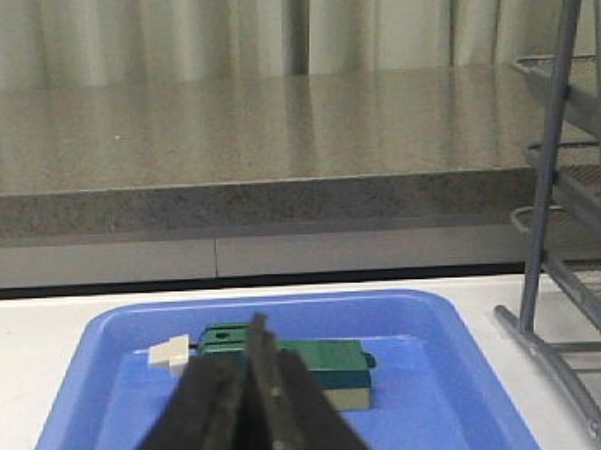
> How far does pixel column 277, row 66 lie from the point of view of this shot (cm)?
129.2cm
> Find the distance between pixel column 512, row 21 and pixel column 598, row 231. Give it in cm.
87.8cm
> Which lies at the greater depth: pixel column 284, row 437 or pixel column 512, row 21?
pixel column 512, row 21
